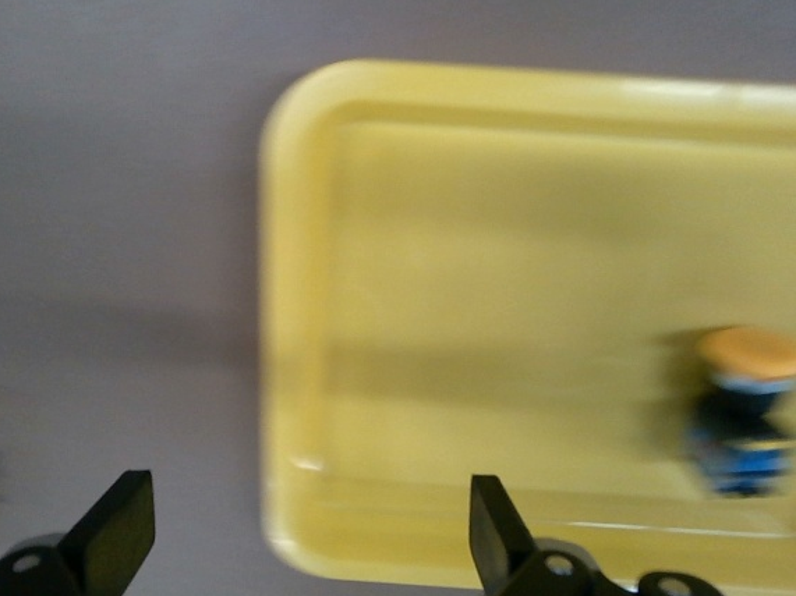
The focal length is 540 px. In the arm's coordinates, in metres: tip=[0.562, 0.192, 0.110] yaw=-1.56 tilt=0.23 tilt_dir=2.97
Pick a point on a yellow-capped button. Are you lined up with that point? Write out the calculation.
Yellow-capped button: at (754, 353)
Where the gripper would land: (338, 334)
Offset right in the picture ≈ 0.190 m
Offset up in the picture ≈ 0.002 m
Picture right, in the arm's axes = (cos(yaw), sin(yaw)) = (cos(-1.56), sin(-1.56)) = (0.011, -1.000)
Picture up, in the arm's axes = (-sin(yaw), cos(yaw)) = (1.000, 0.011)
Move = offset right × picture right + offset up × picture up = 0.190 × (0.011, -1.000) + 0.002 × (1.000, 0.011) = (0.004, -0.190) m
New position = tip + move = (0.562, 0.192) + (0.004, -0.190) = (0.566, 0.002) m
Distance to move = √(0.004² + (-0.190)²) = 0.190 m
Lined up (within 0.02 m)? 0.190 ≥ 0.02, so no
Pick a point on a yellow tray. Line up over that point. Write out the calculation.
Yellow tray: at (503, 248)
Where the gripper would land: (338, 334)
Offset right in the picture ≈ 0.077 m
Offset up in the picture ≈ 0.045 m
Picture right, in the arm's axes = (cos(yaw), sin(yaw)) = (cos(-1.56), sin(-1.56)) = (0.011, -1.000)
Picture up, in the arm's axes = (-sin(yaw), cos(yaw)) = (1.000, 0.011)
Move = offset right × picture right + offset up × picture up = 0.077 × (0.011, -1.000) + 0.045 × (1.000, 0.011) = (0.046, -0.077) m
New position = tip + move = (0.562, 0.192) + (0.046, -0.077) = (0.608, 0.115) m
Distance to move = √(0.046² + (-0.077)²) = 0.090 m
Already lined up (within 0.02 m)? 0.090 ≥ 0.02, so no
